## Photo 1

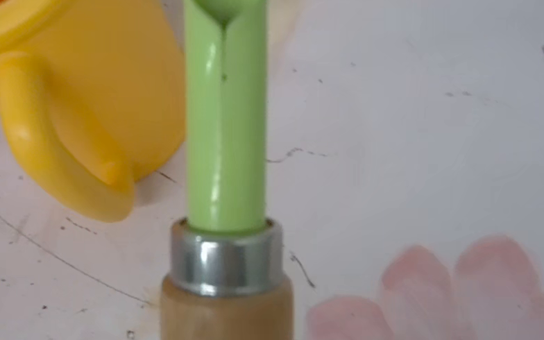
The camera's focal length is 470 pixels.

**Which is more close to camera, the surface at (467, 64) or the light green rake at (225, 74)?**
the light green rake at (225, 74)

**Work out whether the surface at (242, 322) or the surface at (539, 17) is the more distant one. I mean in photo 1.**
the surface at (539, 17)

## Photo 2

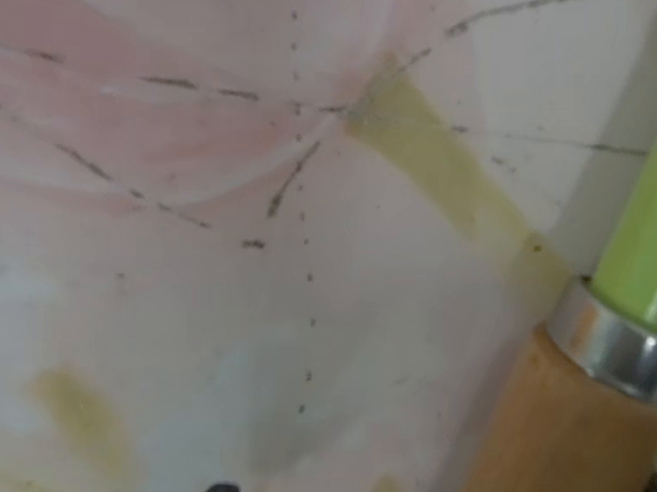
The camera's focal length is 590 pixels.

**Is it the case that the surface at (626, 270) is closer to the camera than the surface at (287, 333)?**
yep

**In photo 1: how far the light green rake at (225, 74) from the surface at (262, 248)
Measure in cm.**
2.5 centimeters

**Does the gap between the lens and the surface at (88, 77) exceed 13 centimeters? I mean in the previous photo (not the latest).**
yep

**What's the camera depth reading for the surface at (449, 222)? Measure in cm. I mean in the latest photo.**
9.2 centimeters

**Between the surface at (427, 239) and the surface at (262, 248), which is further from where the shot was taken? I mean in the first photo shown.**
the surface at (427, 239)

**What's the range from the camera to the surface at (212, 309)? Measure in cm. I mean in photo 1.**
6.8 centimeters

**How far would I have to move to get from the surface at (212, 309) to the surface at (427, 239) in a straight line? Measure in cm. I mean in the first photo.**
17.4 centimeters

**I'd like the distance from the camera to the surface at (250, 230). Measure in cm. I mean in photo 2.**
10.1 centimeters

